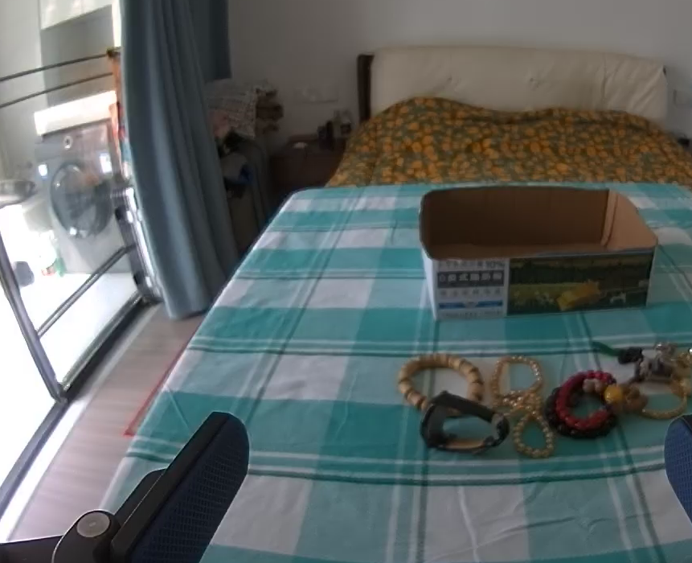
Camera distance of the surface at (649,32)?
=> 218.5 centimetres
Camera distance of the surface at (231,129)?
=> 242.5 centimetres
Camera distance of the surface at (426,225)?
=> 67.1 centimetres
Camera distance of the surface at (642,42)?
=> 222.3 centimetres
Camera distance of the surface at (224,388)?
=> 50.8 centimetres
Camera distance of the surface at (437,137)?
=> 224.6 centimetres
